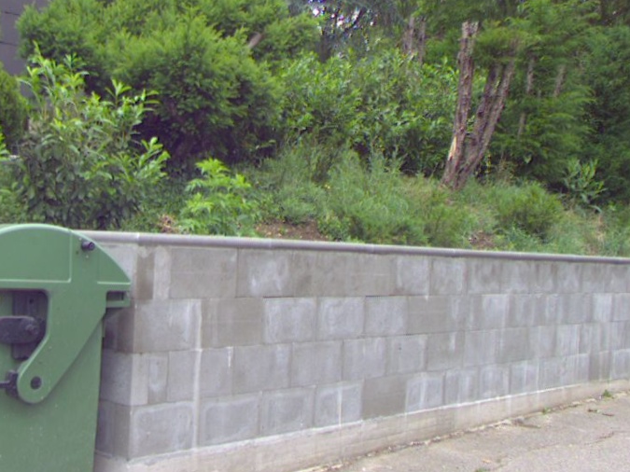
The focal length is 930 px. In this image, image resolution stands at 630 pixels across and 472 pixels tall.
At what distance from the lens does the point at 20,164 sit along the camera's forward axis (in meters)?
6.12

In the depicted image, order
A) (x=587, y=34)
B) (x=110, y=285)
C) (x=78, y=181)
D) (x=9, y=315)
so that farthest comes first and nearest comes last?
(x=587, y=34), (x=78, y=181), (x=110, y=285), (x=9, y=315)

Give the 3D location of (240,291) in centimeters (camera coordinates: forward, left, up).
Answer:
(498, 40, -29)

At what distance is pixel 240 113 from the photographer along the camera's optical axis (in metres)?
8.67

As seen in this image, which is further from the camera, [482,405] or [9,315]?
[482,405]

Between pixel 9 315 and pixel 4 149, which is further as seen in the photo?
pixel 4 149

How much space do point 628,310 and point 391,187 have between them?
8.22 ft

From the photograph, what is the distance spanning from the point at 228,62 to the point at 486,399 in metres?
3.12

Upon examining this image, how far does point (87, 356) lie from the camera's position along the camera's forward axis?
13.4ft

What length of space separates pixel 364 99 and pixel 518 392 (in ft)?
19.1

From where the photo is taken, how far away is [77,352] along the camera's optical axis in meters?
3.94

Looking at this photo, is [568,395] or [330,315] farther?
[568,395]

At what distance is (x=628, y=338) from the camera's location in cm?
934

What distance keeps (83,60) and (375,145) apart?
555 cm

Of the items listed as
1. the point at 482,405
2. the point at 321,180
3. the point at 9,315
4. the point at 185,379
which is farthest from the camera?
the point at 321,180

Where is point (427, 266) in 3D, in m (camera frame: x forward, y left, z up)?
(6.50, -0.71, -0.20)

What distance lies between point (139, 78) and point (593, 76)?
33.8 feet

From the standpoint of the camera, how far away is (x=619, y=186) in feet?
52.7

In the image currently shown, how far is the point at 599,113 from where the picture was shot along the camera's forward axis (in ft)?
52.0

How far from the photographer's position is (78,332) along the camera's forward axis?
3938mm

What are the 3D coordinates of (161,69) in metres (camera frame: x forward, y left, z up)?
(7.34, 1.21, 1.28)

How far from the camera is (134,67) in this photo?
7.41 m

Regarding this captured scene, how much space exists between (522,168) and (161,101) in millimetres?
8059
